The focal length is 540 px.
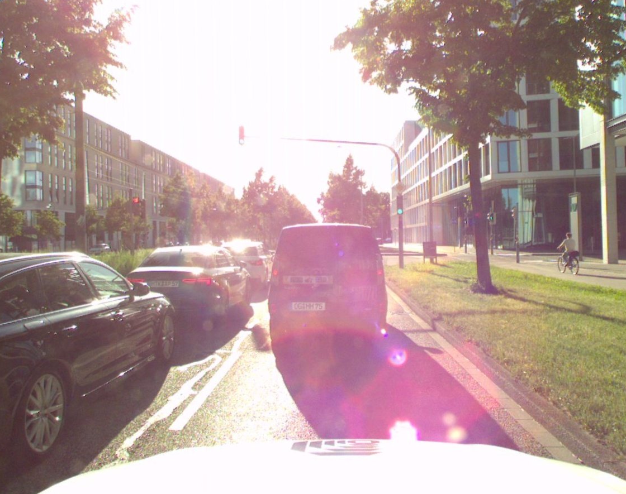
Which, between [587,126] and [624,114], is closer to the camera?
[624,114]

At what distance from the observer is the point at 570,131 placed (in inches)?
1835

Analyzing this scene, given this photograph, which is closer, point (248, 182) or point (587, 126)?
point (587, 126)

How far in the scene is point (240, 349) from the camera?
7568 millimetres

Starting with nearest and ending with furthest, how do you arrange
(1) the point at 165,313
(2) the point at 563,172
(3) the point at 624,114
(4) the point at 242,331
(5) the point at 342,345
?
(1) the point at 165,313, (5) the point at 342,345, (4) the point at 242,331, (3) the point at 624,114, (2) the point at 563,172

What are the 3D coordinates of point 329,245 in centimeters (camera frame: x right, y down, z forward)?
(26, -3, 772)

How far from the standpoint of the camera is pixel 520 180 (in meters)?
49.6

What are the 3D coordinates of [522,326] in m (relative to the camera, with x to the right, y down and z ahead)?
(3.20, 1.18, 8.11)

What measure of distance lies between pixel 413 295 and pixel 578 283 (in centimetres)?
746

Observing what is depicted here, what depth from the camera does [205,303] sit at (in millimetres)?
9164

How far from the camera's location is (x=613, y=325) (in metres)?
8.18

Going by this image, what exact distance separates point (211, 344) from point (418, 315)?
14.9 ft

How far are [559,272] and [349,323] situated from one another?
18.3m

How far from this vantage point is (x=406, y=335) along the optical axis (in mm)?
8479

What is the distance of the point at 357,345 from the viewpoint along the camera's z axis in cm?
770

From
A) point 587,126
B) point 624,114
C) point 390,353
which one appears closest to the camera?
point 390,353

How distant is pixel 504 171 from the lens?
159ft

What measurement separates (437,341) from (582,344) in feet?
6.49

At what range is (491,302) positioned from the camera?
11.2 m

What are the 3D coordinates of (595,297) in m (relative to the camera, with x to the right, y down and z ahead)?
(6.65, 1.16, 12.49)

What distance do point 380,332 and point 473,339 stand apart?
138 centimetres

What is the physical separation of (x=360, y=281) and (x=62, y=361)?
4.45 m

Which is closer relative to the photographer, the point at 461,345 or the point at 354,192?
the point at 461,345
